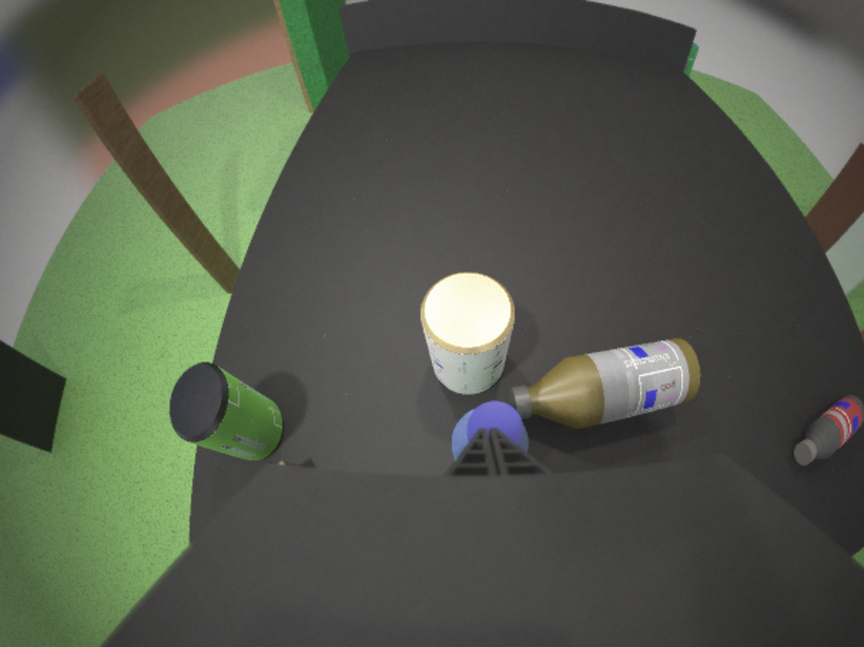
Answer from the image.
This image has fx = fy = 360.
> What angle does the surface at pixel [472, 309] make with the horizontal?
Roughly 0 deg.
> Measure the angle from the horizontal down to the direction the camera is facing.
Roughly 61 deg.
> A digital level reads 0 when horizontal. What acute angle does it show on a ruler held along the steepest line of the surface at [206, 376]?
Roughly 0 deg.
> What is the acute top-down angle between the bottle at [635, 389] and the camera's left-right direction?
Roughly 6 deg.
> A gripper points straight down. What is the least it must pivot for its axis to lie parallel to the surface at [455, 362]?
Roughly 0 deg.
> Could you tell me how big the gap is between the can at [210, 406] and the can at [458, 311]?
Roughly 17.4 cm.
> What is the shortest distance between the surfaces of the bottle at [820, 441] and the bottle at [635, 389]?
Roughly 19.1 cm.
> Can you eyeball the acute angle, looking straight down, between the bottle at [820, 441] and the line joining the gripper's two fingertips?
Roughly 13 deg.
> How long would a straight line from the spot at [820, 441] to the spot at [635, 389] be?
Roughly 29.8 cm.
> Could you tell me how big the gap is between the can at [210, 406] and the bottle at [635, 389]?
Roughly 23.9 cm.
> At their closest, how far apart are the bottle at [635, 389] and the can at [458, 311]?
Roughly 1.9 cm.
